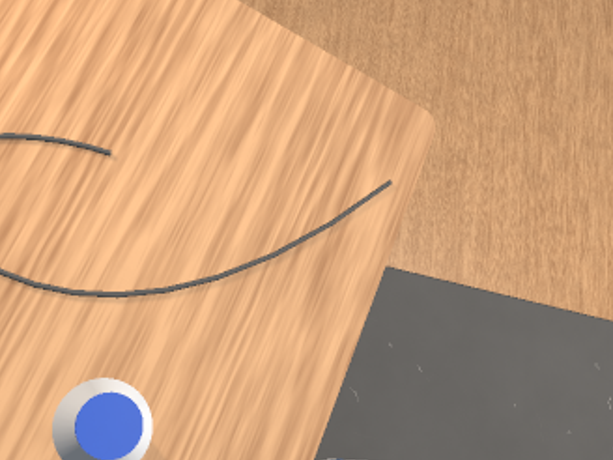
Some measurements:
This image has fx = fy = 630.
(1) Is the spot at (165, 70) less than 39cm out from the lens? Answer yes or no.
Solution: No
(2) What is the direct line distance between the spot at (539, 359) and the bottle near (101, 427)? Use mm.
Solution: 403mm
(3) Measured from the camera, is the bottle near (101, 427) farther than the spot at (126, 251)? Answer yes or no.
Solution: No
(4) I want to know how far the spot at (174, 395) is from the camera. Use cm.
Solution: 43cm
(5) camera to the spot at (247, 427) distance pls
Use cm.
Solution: 44cm
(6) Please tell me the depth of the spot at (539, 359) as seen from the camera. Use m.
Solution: 0.55m
